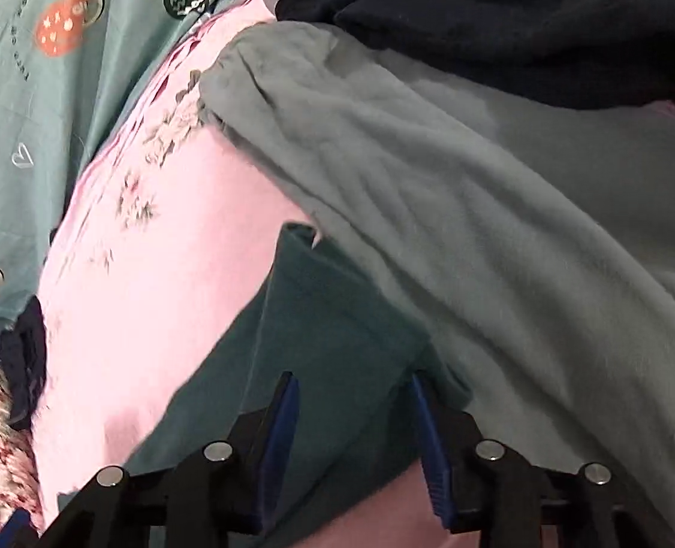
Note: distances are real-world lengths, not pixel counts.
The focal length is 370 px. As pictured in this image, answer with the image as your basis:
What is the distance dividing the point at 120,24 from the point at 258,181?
49.0 cm

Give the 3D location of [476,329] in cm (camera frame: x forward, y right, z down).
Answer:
(11.3, 4.5, 1.8)

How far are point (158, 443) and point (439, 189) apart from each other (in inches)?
9.12

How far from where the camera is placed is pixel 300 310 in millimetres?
158

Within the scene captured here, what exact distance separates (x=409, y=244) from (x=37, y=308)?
2.642 feet

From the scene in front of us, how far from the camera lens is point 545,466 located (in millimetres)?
93

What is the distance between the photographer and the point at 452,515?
58 millimetres

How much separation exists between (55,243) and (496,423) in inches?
29.95

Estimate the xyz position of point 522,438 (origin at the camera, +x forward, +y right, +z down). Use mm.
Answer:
(100, 60, 53)

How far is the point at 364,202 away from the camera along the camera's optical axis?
0.159m

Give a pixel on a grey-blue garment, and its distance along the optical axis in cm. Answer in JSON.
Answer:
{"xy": [570, 233], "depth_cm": 9.1}

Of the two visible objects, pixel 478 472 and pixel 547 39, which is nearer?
pixel 478 472

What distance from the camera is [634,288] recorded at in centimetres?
7.9

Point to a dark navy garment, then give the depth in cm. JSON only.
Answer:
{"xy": [540, 0], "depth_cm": 13.1}

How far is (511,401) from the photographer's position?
0.106m

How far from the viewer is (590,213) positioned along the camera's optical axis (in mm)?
108

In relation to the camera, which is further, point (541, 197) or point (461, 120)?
point (461, 120)

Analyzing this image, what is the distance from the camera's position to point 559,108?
12.7 centimetres

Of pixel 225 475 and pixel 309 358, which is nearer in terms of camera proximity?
pixel 225 475
